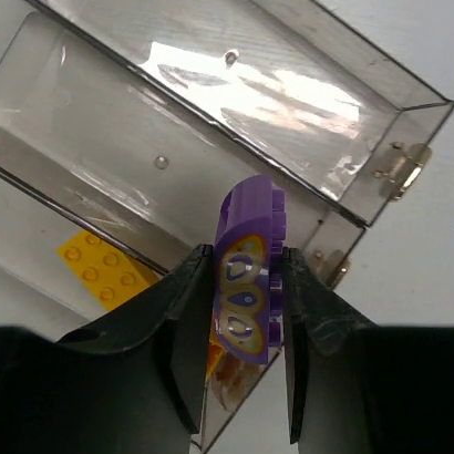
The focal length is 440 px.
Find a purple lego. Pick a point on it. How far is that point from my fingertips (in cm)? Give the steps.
Where the fingertips would meet: at (248, 256), depth ≈ 14.9 cm
Purple lego: at (251, 231), depth ≈ 13.3 cm
Ahead = object depth - fingertip depth = 13.3 - 14.9 = -1.6 cm
Right of the fingertips ≈ 0.2 cm
Down from the fingertips ≈ -0.9 cm
Distance = √(ahead² + right² + down²) = √((-1.6)² + 0.2² + (-0.9)²) = 1.8 cm
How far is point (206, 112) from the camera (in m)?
0.275
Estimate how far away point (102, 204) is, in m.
0.263
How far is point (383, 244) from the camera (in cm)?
30.0
